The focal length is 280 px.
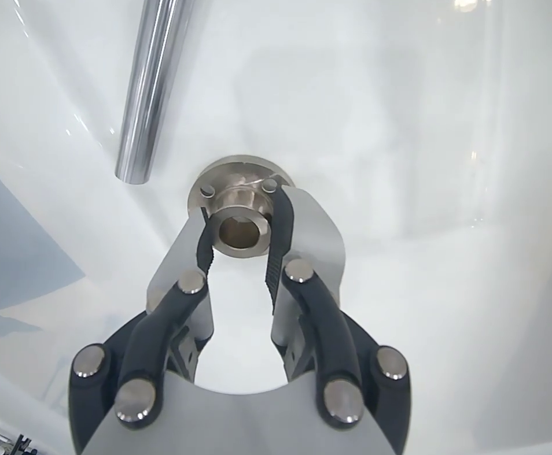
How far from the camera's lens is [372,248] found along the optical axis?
181mm

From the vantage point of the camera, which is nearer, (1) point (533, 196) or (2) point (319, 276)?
(2) point (319, 276)

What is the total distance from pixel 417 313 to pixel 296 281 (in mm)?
165

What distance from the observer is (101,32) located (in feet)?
0.335

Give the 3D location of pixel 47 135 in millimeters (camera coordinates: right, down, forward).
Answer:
(-118, -46, 126)

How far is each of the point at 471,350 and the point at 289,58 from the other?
261 millimetres

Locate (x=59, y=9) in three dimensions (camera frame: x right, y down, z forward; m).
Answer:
(-0.093, -0.092, 0.095)

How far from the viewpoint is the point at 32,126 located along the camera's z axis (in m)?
0.123

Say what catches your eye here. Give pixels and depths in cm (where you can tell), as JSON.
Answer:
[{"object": "clear tray", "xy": [411, 65]}, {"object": "flanged bushing", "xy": [237, 233], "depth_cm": 13.7}, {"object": "rod", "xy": [150, 65], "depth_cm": 10.0}]

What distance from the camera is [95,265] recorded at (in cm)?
17.9

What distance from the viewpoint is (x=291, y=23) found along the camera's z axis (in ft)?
0.346

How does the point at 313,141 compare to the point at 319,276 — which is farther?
the point at 313,141

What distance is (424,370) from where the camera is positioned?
255 mm

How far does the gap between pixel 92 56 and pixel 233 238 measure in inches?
4.22

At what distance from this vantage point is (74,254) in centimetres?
17.3

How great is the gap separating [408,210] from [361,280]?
0.058 metres

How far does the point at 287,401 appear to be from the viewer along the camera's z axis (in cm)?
6.3

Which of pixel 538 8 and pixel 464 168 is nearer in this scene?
pixel 538 8
